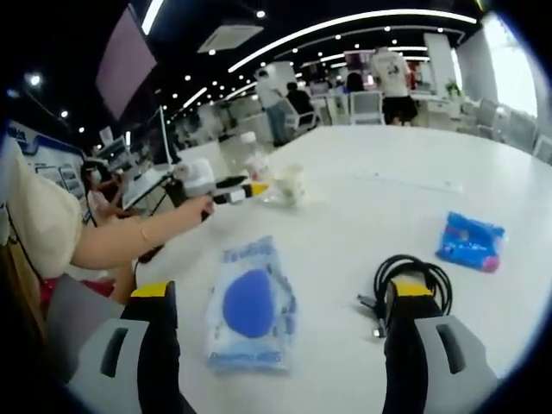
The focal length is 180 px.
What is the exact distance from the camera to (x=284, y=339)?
0.170 metres

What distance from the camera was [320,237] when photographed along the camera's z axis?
30.9cm

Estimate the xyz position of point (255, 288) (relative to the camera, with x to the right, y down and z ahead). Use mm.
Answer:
(-35, 124, 245)

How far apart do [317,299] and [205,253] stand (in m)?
0.253

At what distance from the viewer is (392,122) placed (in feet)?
6.554

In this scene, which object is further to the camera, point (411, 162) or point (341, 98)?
point (341, 98)

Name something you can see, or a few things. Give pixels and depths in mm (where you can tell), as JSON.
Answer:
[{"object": "coiled black cable", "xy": [444, 285]}, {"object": "blue disc", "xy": [250, 306], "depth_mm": 220}, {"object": "bottle", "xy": [252, 159], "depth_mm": 403}, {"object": "blue packet", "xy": [470, 241]}]

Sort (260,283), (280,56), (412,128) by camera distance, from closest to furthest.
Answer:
(260,283) → (412,128) → (280,56)

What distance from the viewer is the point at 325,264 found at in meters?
0.258

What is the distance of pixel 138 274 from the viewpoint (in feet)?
1.128

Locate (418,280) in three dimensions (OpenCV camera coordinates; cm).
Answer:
(18.5, 10.3, 17.6)

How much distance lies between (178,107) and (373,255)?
20.129 feet

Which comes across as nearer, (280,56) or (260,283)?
(260,283)

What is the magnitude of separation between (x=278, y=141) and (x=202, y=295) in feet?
11.918

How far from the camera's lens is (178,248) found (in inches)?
15.68

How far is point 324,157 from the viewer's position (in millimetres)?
606

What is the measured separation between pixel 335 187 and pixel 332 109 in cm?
364.0

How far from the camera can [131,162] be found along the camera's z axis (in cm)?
332.4
